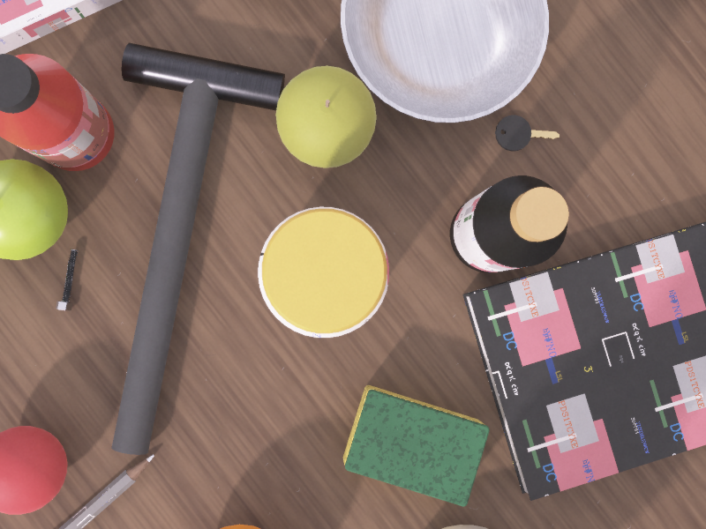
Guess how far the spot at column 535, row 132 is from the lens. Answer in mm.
The spot at column 535, row 132 sits about 561 mm away.
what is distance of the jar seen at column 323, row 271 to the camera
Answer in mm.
Roughly 431 mm.
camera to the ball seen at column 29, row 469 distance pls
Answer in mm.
Roughly 480 mm.
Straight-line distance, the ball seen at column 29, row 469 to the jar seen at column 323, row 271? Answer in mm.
Looks like 231 mm.
